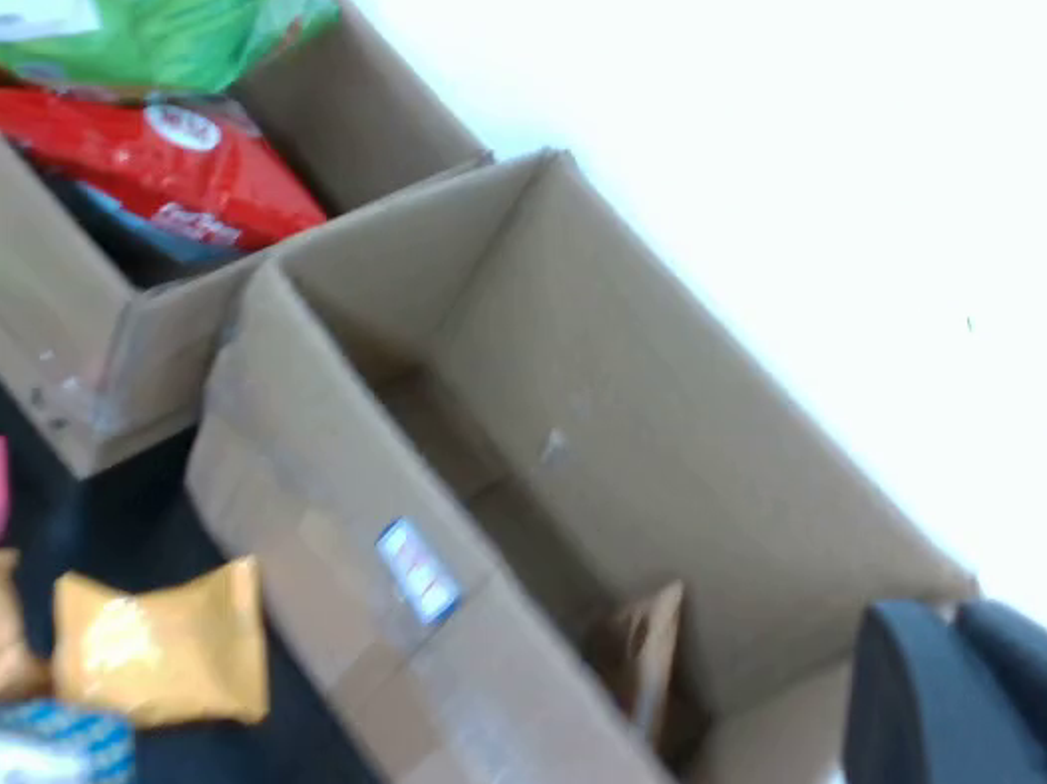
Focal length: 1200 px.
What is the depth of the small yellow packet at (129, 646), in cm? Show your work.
True size ≈ 9.1 cm
Edge pixels: (57, 651), (263, 638)
Size in pixels = √((263 − 57)² + (651 − 638)²) = 206 px
Depth = focal length × true size / size in pixels = 1200 × 9.1 / 206 = 53.0 cm
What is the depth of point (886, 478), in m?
0.538
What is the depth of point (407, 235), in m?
0.526
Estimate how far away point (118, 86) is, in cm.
48.0
